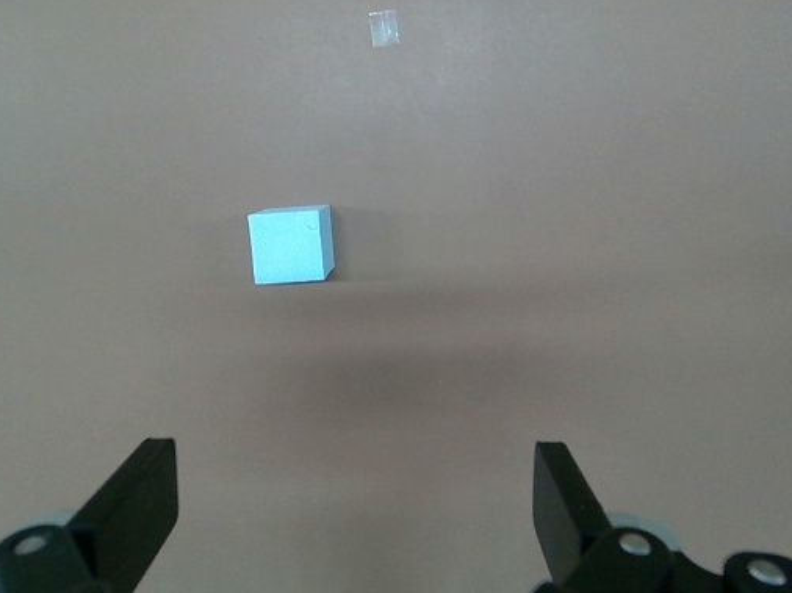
fingertip plane to the blue block: 35.4 cm
offset from gripper axis to the blue block: 8.1 cm left / 2.0 cm up
